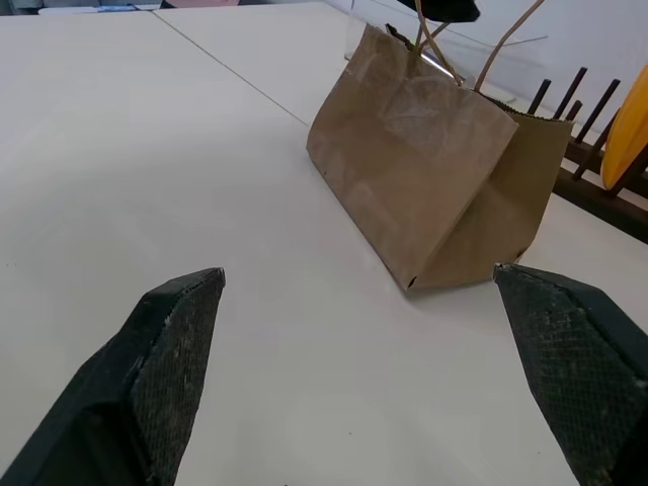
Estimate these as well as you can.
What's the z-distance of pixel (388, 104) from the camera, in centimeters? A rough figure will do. Roughly 30 cm from the viewpoint.
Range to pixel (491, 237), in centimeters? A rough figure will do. Roughly 27 cm.
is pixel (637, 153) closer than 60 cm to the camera yep
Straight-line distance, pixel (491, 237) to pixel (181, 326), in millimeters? My estimate is 240 mm.
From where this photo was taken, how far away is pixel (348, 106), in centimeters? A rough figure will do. It's about 34 cm away.
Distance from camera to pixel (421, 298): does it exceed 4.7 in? yep
